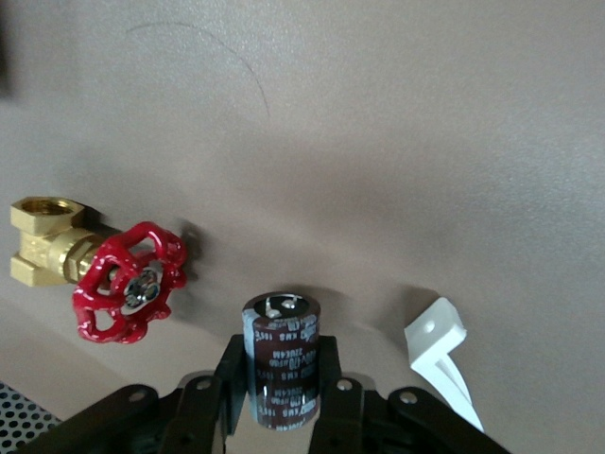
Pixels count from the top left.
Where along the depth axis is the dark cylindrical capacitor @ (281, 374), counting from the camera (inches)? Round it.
5 in.
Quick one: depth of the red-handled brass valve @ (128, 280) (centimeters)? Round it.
13 cm.
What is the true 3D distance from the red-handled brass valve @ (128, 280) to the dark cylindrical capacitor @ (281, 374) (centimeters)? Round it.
7 cm.
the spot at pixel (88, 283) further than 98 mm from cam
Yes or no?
Yes.
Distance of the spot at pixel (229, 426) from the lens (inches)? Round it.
5 in.
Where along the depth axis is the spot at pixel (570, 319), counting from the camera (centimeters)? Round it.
16 cm.
